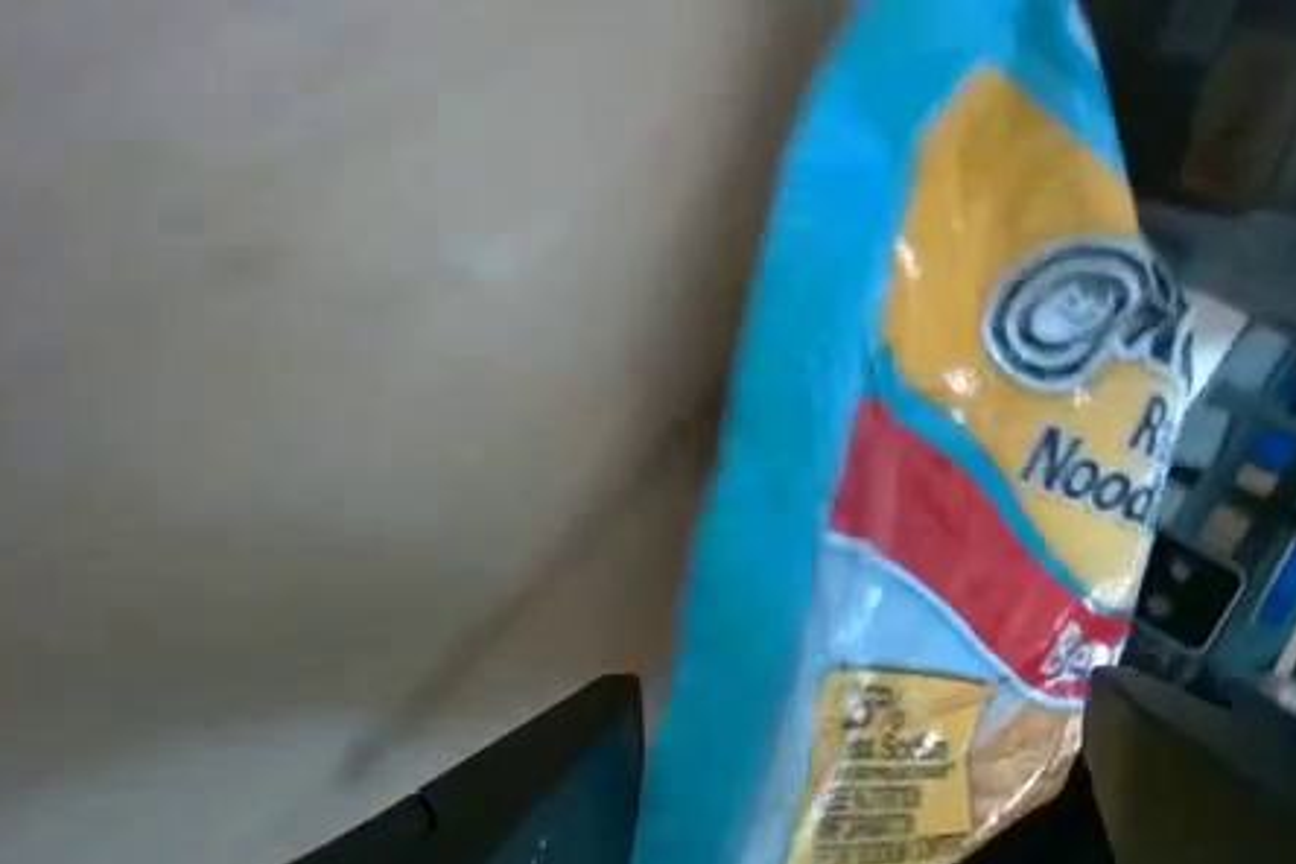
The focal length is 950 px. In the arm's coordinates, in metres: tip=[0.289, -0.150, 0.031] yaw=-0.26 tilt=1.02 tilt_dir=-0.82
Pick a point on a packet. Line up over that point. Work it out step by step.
Packet: at (955, 497)
Where the gripper would land: (842, 689)
Gap right in the picture ≈ 0.026 m
Gap up in the picture ≈ 0.010 m
Picture right, in the arm's axes = (cos(yaw), sin(yaw)) = (cos(-0.26), sin(-0.26)) = (0.966, -0.257)
Picture up, in the arm's axes = (-sin(yaw), cos(yaw)) = (0.257, 0.966)
Move = gap right × picture right + gap up × picture up = 0.026 × (0.966, -0.257) + 0.010 × (0.257, 0.966) = (0.028, 0.003) m
Target = tip + move = (0.289, -0.150) + (0.028, 0.003) = (0.317, -0.147) m
Distance to move = √(0.028² + 0.003²) = 0.028 m
Lined up already (within 0.02 m)? 0.028 ≥ 0.02, so no
